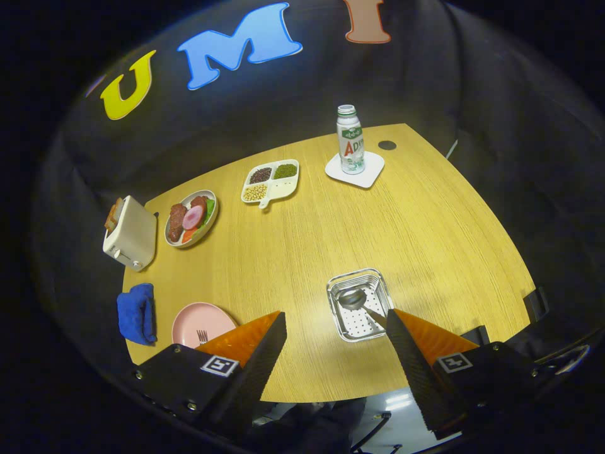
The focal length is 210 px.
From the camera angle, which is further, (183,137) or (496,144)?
(183,137)

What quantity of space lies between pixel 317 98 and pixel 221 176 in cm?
44.1

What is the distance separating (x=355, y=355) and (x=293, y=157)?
0.63 metres

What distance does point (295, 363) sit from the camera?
0.916ft

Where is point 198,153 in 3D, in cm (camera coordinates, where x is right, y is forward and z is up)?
(-40.2, 66.1, 31.2)

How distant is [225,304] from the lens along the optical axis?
0.39 meters

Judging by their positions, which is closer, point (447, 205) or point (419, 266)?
point (419, 266)

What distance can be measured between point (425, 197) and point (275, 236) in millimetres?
358

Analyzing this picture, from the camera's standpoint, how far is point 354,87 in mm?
495

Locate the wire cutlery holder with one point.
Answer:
[360, 304]

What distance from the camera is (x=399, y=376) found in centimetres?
21.6

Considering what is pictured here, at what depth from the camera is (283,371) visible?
0.902 feet

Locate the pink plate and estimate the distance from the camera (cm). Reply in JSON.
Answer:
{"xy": [201, 323], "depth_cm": 35.8}

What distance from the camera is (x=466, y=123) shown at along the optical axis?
459 millimetres

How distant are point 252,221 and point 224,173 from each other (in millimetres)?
320

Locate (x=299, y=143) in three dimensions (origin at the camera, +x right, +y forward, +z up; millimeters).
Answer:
(-23, 684, 341)

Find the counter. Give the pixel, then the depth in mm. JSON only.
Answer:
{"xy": [333, 233], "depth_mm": 419}

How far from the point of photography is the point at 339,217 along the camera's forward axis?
0.44 meters

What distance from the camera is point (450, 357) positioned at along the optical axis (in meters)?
0.05
